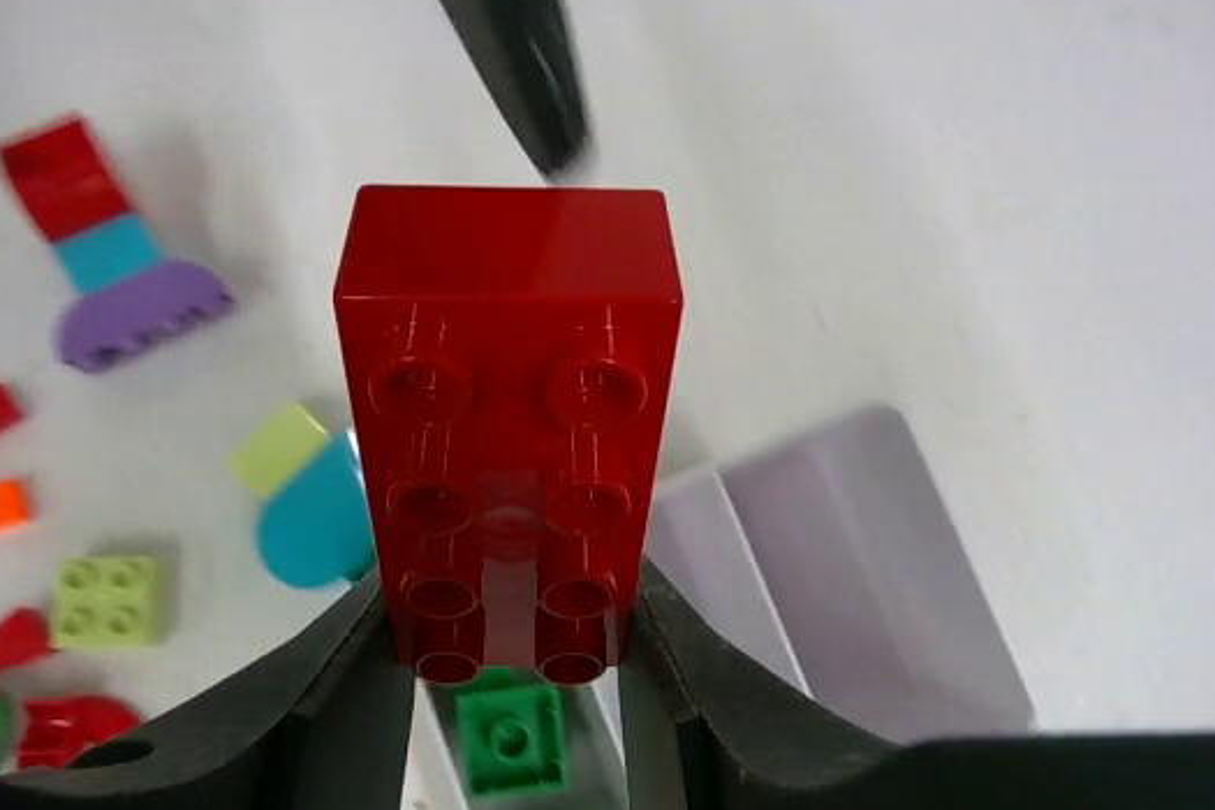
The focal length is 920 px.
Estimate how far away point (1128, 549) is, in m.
0.38
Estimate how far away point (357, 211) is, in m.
0.09
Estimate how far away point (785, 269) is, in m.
0.39
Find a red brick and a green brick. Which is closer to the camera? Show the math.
Red brick: pixel (507, 440), depth ≈ 9.2 cm
Green brick: pixel (507, 732), depth ≈ 29.2 cm
Compare the depths: 9.2 < 29.2
Closer: red brick
